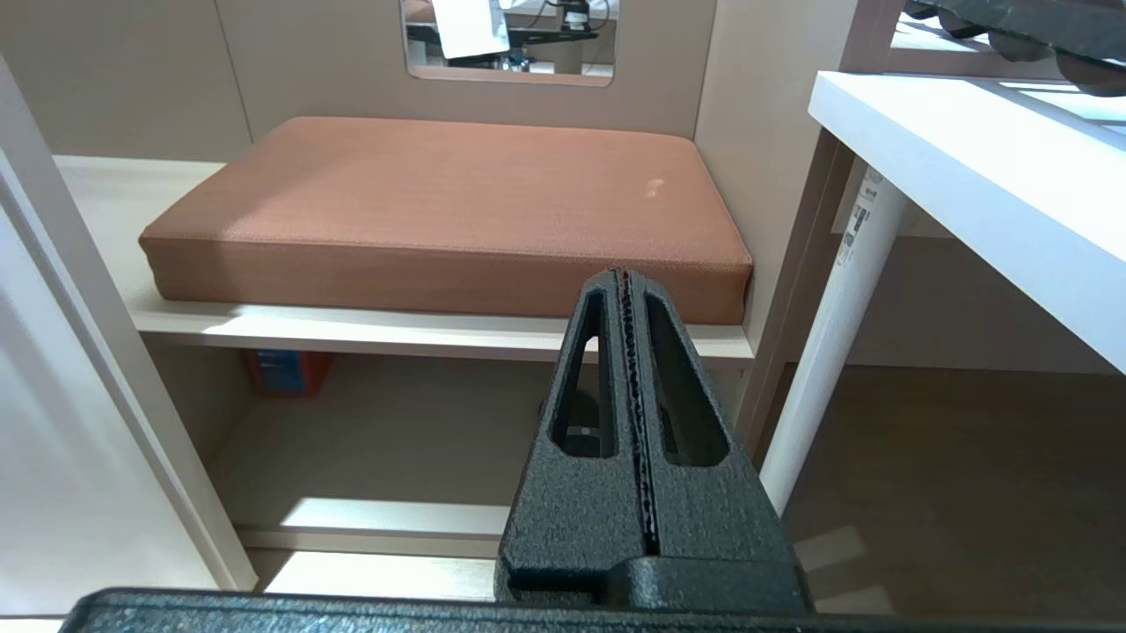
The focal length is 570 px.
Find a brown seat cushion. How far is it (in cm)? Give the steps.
Position in the image: (458, 201)
Edge pixels: (173, 204), (737, 231)
Span in pixels = √((737 - 173)² + (231 - 204)²) = 565 px
Physical span ≈ 64.4 cm
Distance from the camera = focal length × physical span / span in pixels = 570 × 64.4 / 565 = 65.0 cm
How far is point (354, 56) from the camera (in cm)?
87.9
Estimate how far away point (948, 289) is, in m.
1.179
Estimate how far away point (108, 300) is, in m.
0.515
